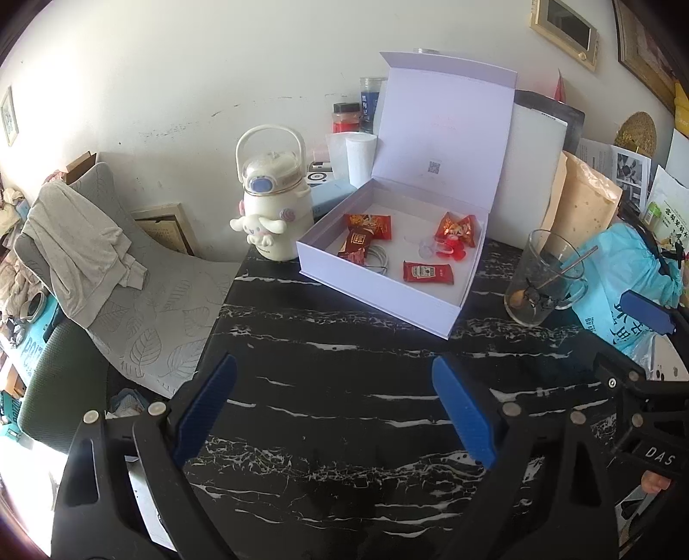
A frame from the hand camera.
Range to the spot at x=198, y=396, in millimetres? 74 millimetres
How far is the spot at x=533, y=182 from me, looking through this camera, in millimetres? 323 millimetres
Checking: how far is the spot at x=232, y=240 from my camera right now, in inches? 34.4 inches
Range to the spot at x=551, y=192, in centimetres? 31.6 centimetres
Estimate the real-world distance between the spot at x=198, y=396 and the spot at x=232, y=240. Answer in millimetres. 876 millimetres
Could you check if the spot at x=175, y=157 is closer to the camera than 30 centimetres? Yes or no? no
